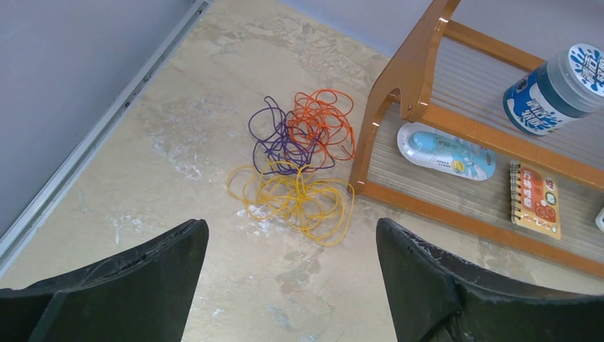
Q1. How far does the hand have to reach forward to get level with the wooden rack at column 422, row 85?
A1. 17.6 cm

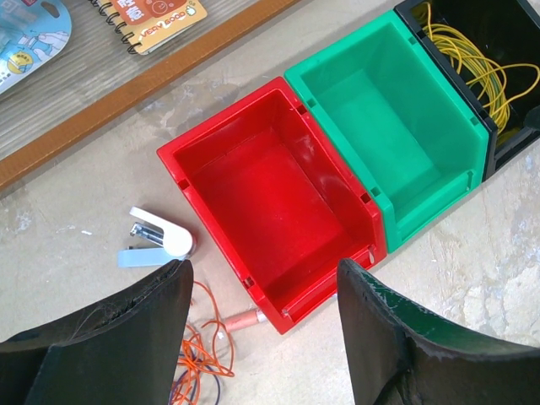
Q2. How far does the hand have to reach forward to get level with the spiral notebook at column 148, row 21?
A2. 28.2 cm

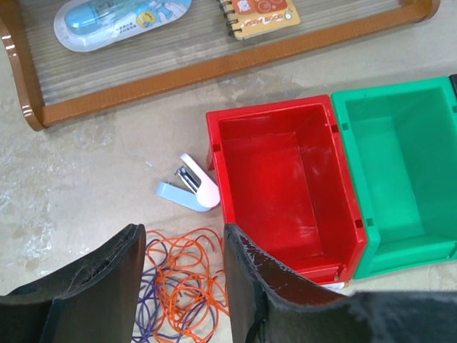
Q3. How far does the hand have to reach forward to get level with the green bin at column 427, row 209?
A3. 12.3 cm

